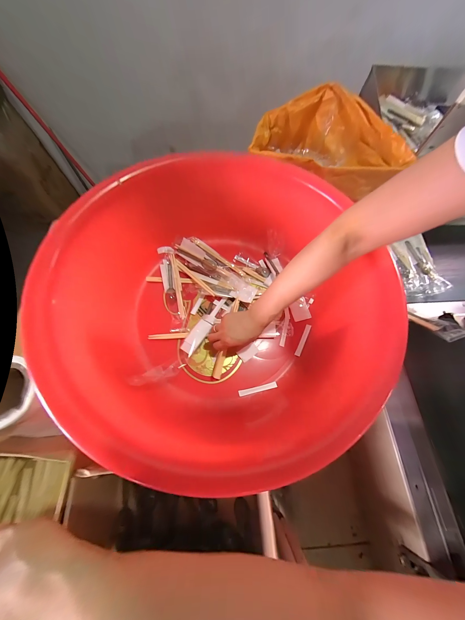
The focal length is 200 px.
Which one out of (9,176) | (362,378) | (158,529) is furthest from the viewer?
(9,176)

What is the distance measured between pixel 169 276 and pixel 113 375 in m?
0.286

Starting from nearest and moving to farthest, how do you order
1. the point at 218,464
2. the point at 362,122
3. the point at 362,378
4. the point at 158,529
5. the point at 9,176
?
the point at 218,464, the point at 362,378, the point at 158,529, the point at 362,122, the point at 9,176

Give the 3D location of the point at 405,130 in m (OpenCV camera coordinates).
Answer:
(0.556, -0.575, 0.649)

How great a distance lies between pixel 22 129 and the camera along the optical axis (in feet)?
3.322

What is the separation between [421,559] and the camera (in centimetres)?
29.4

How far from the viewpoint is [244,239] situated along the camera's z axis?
0.605 m

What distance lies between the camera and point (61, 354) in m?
0.319

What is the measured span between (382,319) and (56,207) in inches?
70.38

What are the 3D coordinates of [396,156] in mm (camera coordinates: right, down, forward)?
(504, -470, 621)

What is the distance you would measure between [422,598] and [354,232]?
1.108ft

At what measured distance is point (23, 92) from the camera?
852 millimetres

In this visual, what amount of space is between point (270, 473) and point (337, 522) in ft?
1.159

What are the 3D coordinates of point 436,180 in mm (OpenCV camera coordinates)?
(228, -144, 226)

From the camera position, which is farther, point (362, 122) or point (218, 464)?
point (362, 122)

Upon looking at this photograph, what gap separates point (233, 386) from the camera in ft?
1.544

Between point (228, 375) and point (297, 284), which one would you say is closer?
point (297, 284)

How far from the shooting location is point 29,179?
1.059 m

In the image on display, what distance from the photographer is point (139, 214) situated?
1.650 feet

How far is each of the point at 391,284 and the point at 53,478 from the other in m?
0.733

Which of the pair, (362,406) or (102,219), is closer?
(362,406)

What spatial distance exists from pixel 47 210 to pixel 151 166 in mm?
1294

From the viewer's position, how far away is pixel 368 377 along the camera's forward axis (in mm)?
321
